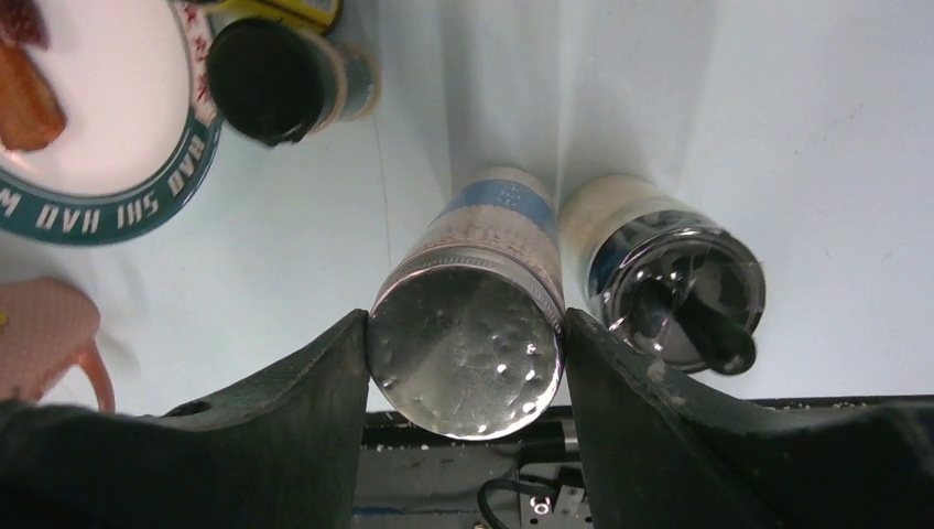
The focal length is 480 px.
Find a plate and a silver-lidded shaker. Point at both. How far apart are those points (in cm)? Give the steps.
Plate: at (91, 190), depth ≈ 27.2 cm
Silver-lidded shaker: at (465, 330), depth ≈ 12.7 cm
Gap across the image ≈ 22.7 cm
Depth gap = 27.2 - 12.7 = 14.5 cm
Total distance = sqrt(gap across the image^2 + depth gap^2) = sqrt(22.7^2 + 14.5^2) = 26.9 cm
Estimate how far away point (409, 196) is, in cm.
27.7
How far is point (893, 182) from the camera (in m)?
0.265
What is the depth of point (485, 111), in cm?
25.9
